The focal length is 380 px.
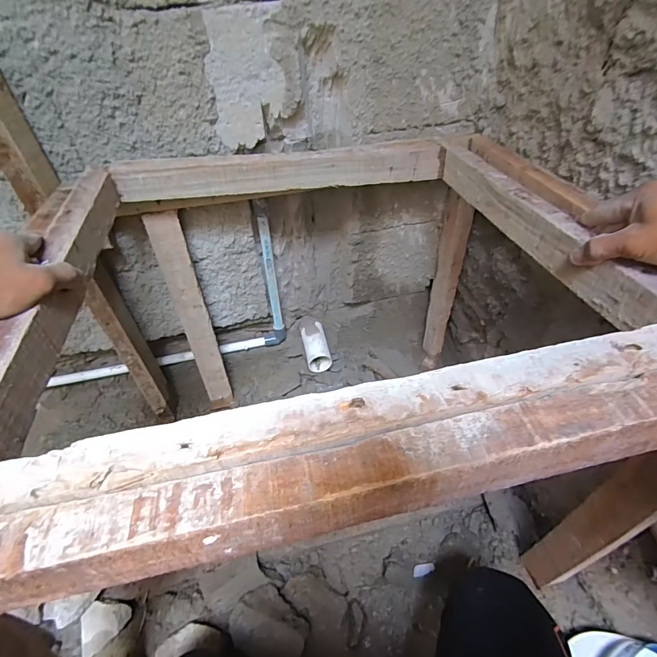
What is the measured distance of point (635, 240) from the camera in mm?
351

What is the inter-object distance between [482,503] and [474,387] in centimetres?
66.1

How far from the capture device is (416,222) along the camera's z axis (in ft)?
2.819

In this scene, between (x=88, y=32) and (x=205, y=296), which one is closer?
(x=88, y=32)

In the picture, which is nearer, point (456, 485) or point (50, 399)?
point (456, 485)

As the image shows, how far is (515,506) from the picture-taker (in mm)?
779

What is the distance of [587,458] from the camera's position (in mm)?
280

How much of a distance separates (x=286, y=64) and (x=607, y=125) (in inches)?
18.46

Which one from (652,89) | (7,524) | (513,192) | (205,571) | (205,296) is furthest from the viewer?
(205,296)

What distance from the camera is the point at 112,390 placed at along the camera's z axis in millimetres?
984

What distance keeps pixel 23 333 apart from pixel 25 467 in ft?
0.478

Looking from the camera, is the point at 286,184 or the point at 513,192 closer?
the point at 513,192

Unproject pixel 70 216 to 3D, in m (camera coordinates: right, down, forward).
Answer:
(-0.332, -0.143, 0.484)

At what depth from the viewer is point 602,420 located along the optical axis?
0.849 ft

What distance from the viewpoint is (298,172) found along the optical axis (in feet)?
2.100

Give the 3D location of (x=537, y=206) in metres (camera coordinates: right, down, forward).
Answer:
(0.270, -0.157, 0.488)

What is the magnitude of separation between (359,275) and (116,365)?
64.4 cm

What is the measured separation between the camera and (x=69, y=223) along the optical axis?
0.474 m

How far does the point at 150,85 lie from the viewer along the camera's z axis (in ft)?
1.912

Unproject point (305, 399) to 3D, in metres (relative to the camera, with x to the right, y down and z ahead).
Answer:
(-0.016, 0.052, 0.274)

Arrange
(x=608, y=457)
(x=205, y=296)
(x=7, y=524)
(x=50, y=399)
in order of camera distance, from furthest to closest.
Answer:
(x=50, y=399)
(x=205, y=296)
(x=608, y=457)
(x=7, y=524)

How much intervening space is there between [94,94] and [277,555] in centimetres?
86.8

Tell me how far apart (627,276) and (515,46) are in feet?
1.502
